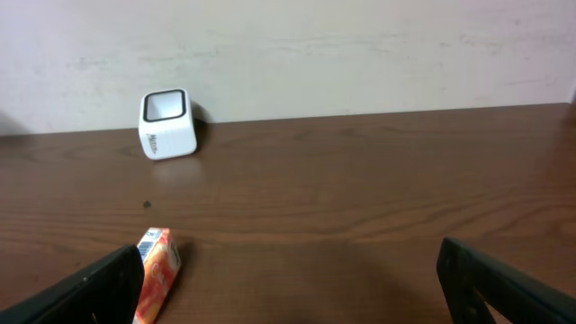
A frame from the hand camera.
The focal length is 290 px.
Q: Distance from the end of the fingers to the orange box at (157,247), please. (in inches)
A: 7.9 inches.
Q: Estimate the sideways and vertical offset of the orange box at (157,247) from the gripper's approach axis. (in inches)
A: Left 4.5 inches; down 4.1 inches.
